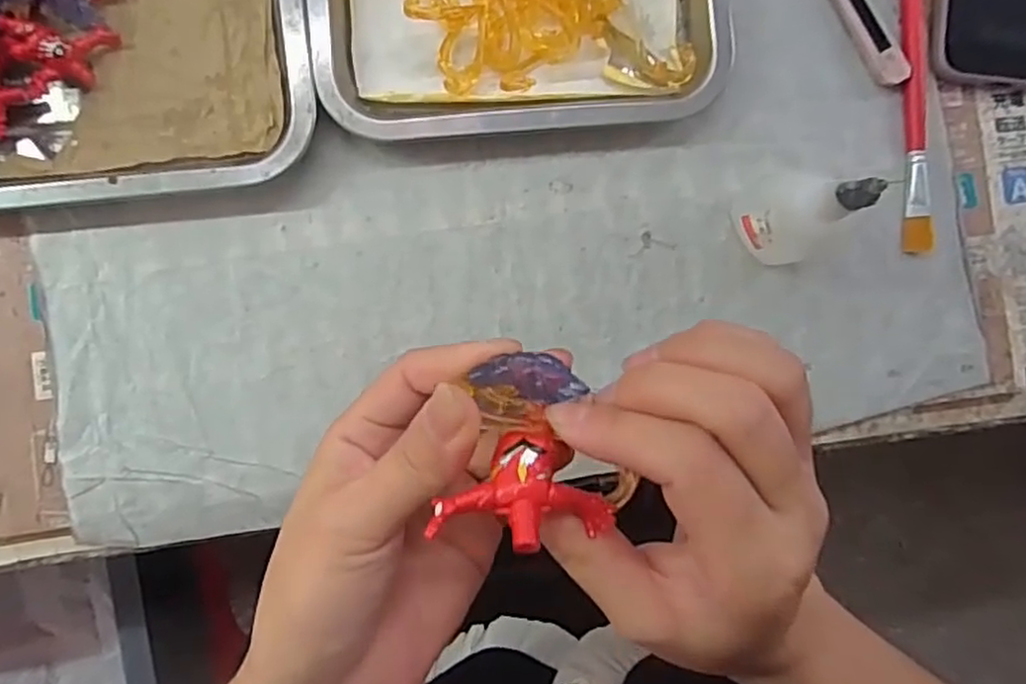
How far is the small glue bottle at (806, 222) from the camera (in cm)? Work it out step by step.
Endpoints: (759, 262), (880, 177)
True size ≈ 6.9 cm
Size in the image = √((880 − 759)² + (262 − 177)²) = 148 px
Focal length ≈ 680 px
Depth = focal length × true size ÷ size in the image = 680 × 6.9 ÷ 148 = 31.7 cm
